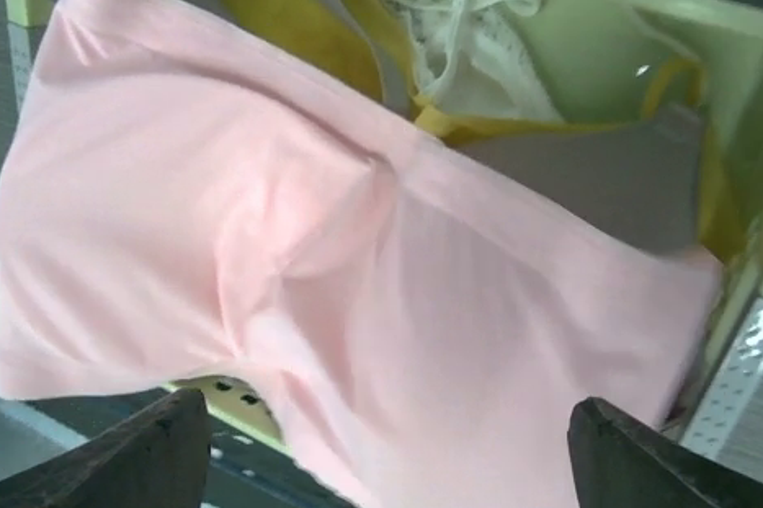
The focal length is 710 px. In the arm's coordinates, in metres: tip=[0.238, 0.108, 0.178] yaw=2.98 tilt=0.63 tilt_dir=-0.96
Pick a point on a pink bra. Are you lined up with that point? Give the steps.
Pink bra: at (254, 236)
Where the gripper would land if lowered vertically: (514, 276)
Error right in the image: about -0.096 m
Error up in the image: about 0.000 m
Image right, in the arm's axes = (cos(yaw), sin(yaw)) = (cos(2.98), sin(2.98)) = (-0.987, 0.161)
Image up, in the arm's axes = (-sin(yaw), cos(yaw)) = (-0.161, -0.987)
Move = error right * image right + error up * image up = -0.096 * (-0.987, 0.161) + 0.000 * (-0.161, -0.987) = (0.095, -0.015) m
New position = tip + move = (0.238, 0.108) + (0.095, -0.015) = (0.333, 0.093) m
Length of the move = sqrt(0.095^2 + (-0.015)^2) = 0.096 m
Lined up (within 0.02 m)? 0.096 >= 0.02, so no
